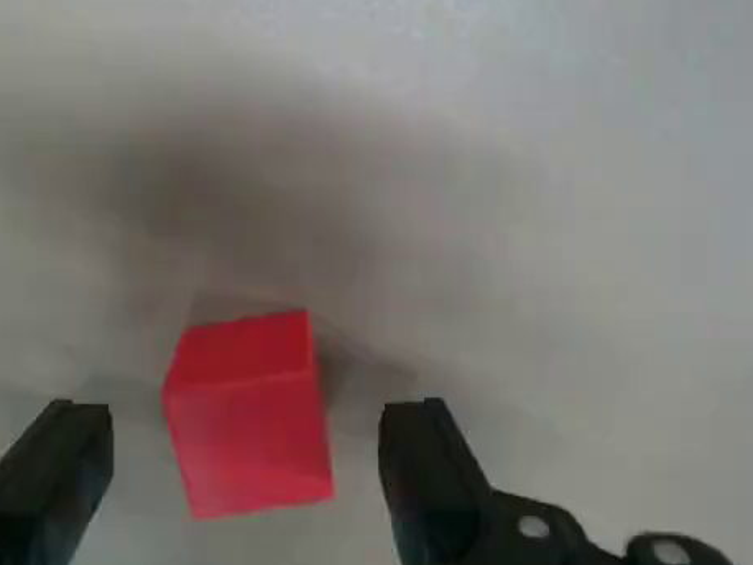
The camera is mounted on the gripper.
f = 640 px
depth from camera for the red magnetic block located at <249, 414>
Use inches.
5.5 inches
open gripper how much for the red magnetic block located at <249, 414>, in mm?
35 millimetres
